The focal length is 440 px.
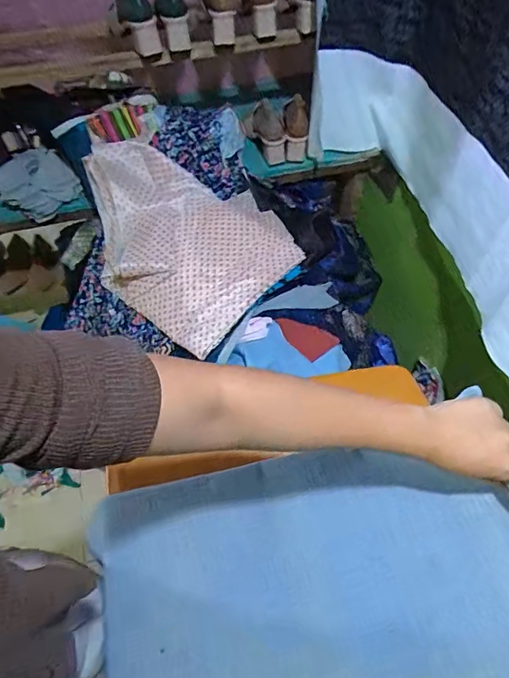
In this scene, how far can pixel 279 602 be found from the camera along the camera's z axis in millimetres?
466

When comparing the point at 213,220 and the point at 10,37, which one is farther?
the point at 10,37

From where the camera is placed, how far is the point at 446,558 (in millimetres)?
429

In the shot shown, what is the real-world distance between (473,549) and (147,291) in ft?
2.39

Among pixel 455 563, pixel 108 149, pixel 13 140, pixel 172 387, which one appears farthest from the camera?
pixel 13 140

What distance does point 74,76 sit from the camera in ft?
3.21

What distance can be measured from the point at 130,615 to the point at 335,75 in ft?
3.55

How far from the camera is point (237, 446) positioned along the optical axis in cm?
34.4

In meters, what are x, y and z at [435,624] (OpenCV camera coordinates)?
(0.168, 0.266, 0.406)

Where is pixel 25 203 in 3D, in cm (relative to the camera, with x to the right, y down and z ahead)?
(-52.6, -31.1, 100.2)

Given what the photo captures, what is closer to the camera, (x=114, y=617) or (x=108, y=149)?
(x=114, y=617)

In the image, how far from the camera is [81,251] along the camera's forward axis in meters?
1.08

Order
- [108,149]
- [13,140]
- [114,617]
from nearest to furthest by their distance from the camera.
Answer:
[114,617], [108,149], [13,140]

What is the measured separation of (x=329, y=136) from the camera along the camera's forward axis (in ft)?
3.56

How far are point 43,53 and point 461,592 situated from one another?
135.4 cm

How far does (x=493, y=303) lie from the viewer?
796mm

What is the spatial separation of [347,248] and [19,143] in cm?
84.1

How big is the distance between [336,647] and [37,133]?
1.16m

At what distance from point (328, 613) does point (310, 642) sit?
3.1 centimetres

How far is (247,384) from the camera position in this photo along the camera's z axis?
0.33 meters

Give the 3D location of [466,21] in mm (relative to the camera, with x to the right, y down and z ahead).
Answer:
(389, -584, 803)

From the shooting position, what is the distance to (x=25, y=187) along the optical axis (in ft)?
3.32

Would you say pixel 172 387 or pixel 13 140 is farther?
pixel 13 140
